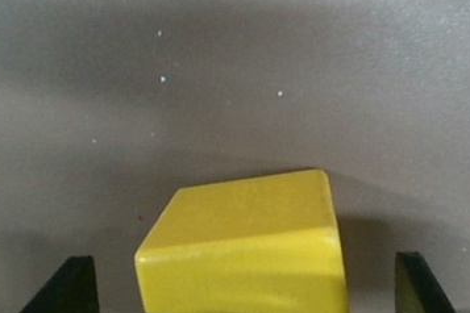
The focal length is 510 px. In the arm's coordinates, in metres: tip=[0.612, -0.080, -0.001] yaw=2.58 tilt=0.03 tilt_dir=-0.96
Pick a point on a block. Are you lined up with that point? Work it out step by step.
Block: at (253, 279)
Where the gripper would land: (247, 276)
Gap right in the picture ≈ 0.005 m
Gap up in the picture ≈ 0.018 m
Picture right, in the arm's axes = (cos(yaw), sin(yaw)) = (cos(2.58), sin(2.58)) = (-0.846, 0.533)
Picture up, in the arm's axes = (-sin(yaw), cos(yaw)) = (-0.533, -0.846)
Move = gap right · picture right + gap up · picture up = 0.005 · (-0.846, 0.533) + 0.018 · (-0.533, -0.846) = (-0.014, -0.013) m
New position = tip + move = (0.612, -0.080) + (-0.014, -0.013) = (0.598, -0.093) m
Distance to move = √((-0.014)² + (-0.013)²) = 0.019 m
Lined up (within 0.02 m)? 0.019 < 0.02, so yes
